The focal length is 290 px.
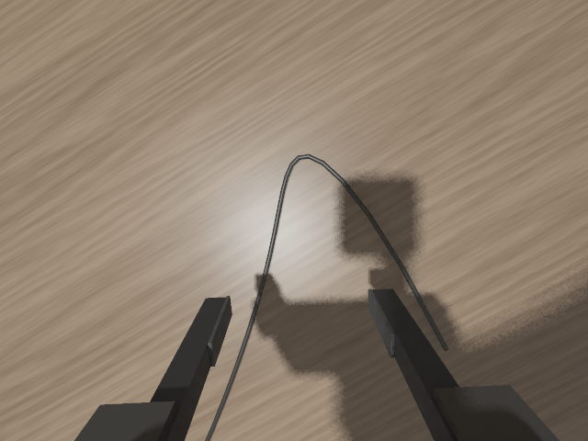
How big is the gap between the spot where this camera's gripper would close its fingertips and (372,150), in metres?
0.11

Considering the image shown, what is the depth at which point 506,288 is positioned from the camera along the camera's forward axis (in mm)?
183

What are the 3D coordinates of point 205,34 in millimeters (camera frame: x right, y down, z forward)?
(-60, -127, 199)

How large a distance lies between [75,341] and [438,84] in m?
0.30

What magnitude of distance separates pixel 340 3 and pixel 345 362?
0.23 meters

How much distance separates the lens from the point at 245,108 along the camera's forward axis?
0.20 metres

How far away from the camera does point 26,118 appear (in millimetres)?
207

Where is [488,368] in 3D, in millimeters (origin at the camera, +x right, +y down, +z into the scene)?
(121, 93, 183)

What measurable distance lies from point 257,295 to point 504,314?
0.16m

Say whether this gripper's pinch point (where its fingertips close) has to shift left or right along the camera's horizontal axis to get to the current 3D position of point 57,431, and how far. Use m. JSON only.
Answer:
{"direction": "left", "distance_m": 0.165}

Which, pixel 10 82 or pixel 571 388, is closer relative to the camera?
pixel 571 388

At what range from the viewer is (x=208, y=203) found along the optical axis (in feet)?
0.65

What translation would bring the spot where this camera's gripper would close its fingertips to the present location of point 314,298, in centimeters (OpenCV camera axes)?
(1.1, 1.5, 6.3)

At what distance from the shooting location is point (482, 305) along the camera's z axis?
0.603ft

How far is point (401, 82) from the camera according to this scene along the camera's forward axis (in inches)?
7.46

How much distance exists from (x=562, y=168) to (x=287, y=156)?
172 mm

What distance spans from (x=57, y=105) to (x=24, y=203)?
0.07 meters

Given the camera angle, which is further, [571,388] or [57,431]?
[57,431]

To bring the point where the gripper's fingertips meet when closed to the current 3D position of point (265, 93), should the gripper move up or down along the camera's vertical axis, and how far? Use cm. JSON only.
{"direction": "up", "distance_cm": 12.1}

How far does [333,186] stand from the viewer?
0.19m

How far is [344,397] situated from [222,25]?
0.26 meters

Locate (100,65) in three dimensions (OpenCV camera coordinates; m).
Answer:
(-0.135, -0.108, 0.204)

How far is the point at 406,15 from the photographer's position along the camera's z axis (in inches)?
7.48

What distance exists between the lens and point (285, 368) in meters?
0.19
